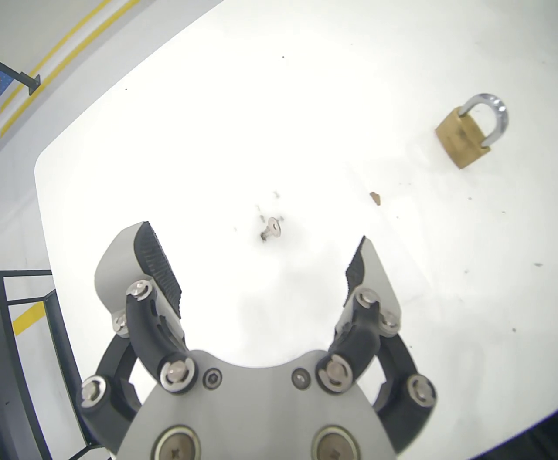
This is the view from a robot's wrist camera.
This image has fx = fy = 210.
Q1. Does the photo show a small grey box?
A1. No

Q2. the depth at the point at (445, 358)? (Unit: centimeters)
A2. 16.8

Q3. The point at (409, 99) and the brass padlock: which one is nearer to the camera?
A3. brass padlock

